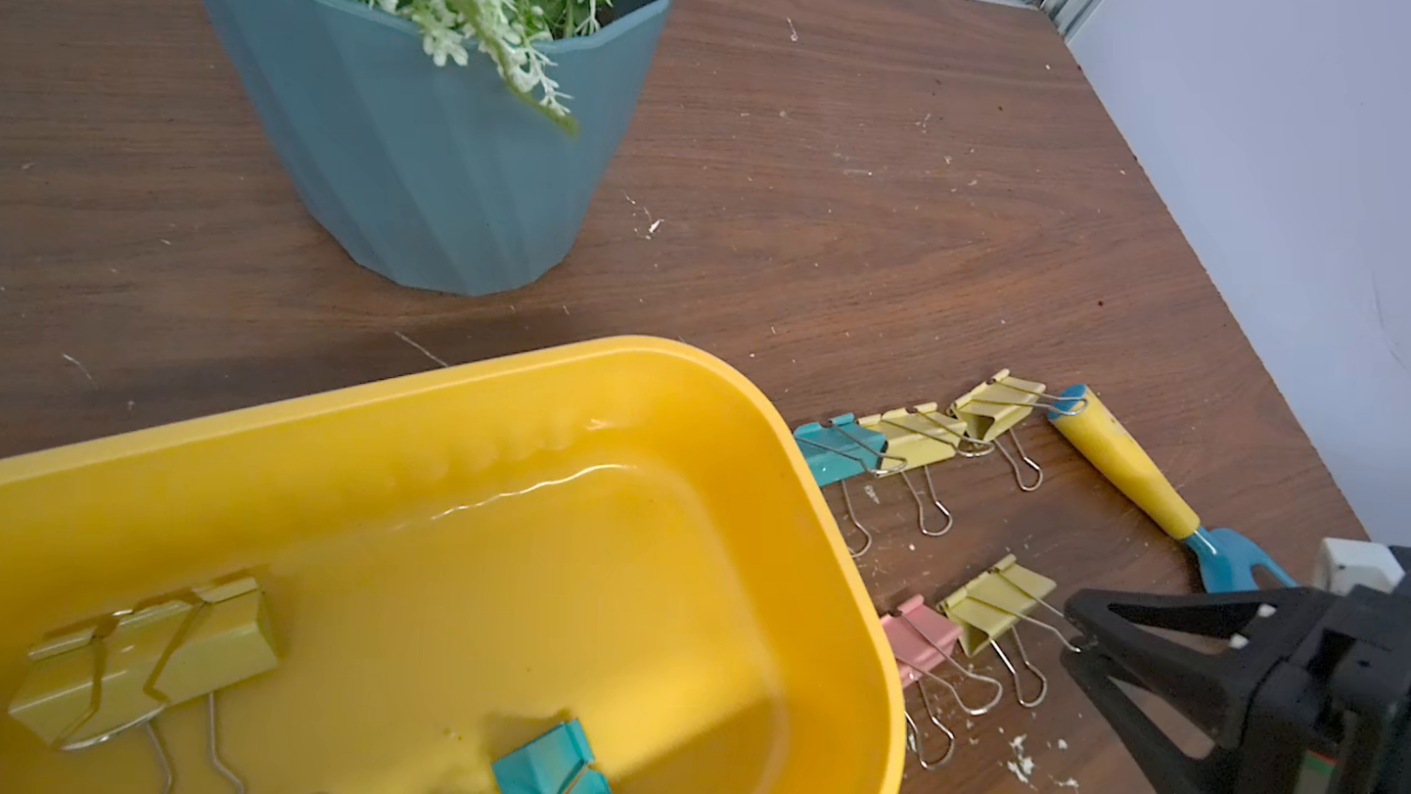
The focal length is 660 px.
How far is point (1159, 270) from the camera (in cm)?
48.7
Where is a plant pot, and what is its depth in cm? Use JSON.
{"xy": [438, 173], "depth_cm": 19.5}
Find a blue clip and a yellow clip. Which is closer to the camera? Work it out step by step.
Blue clip: pixel (556, 789), depth ≈ 20.0 cm
Yellow clip: pixel (158, 655), depth ≈ 17.4 cm
Compare the depths: 17.4 < 20.0
Closer: yellow clip
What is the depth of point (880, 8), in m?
0.48
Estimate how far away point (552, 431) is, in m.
0.22
